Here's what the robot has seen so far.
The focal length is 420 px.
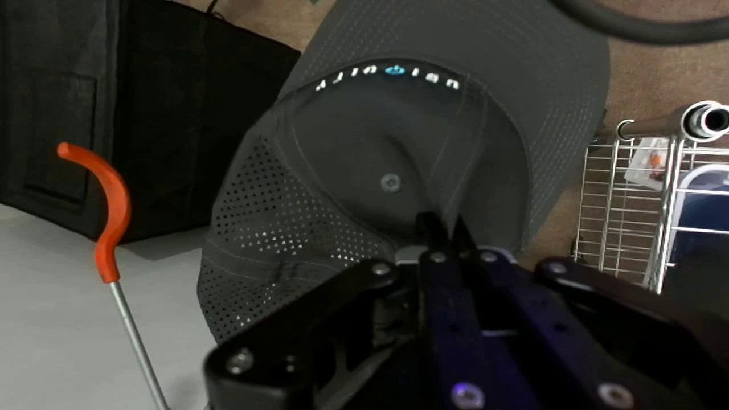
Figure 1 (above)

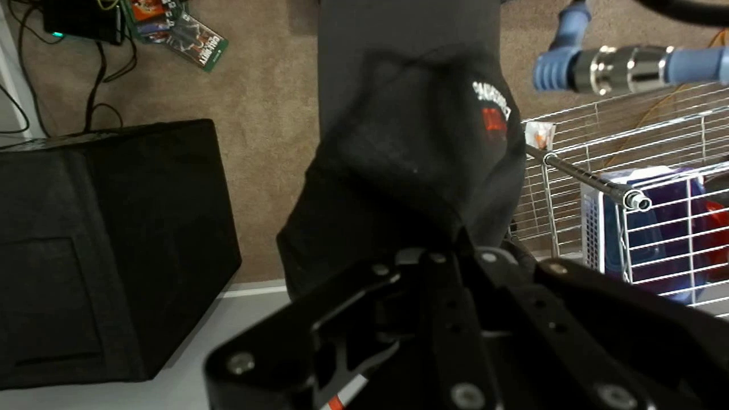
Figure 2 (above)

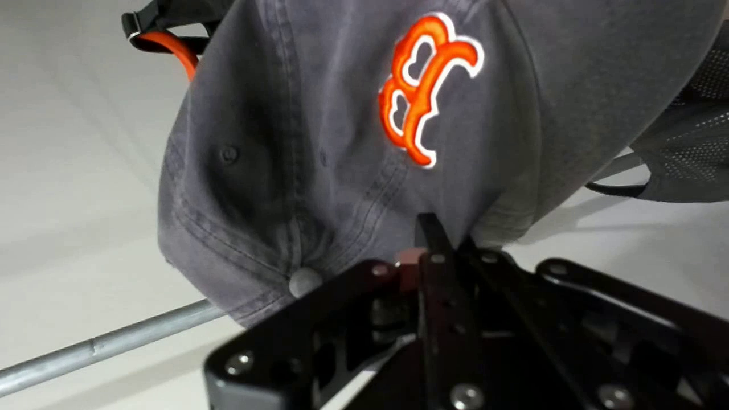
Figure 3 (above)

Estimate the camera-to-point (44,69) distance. Depth: 39.2 inches.
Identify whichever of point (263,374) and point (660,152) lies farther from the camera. Probably point (660,152).
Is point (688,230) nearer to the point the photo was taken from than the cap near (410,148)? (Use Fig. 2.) No.
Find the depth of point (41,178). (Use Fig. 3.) I'd say 30.9 inches.
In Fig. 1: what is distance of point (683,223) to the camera Roughly 19.5 inches from the viewpoint.
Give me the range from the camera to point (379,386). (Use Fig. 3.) Roughly 3.3 inches.
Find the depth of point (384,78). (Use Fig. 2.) Around 6.2 inches.
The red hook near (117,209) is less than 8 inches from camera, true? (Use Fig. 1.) No.
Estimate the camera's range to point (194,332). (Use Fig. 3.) The camera is 24.8 inches from point (194,332).
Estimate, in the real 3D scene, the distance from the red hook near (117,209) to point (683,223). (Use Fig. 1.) Looks like 24.5 inches.
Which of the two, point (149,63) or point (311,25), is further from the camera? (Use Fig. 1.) Point (311,25), by depth.
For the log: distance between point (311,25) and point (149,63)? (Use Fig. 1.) About 26.9 inches.
